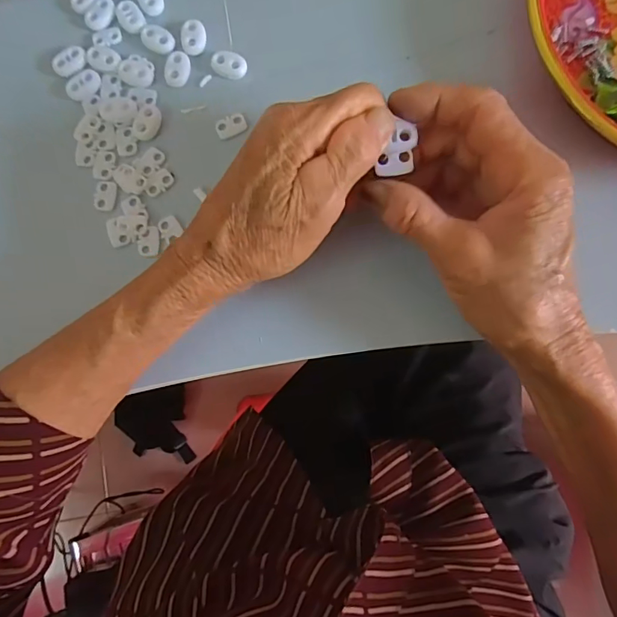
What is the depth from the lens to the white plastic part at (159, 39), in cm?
28.8
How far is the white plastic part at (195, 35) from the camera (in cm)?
28.9
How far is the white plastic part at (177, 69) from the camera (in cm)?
28.7
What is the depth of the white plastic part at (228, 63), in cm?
28.5
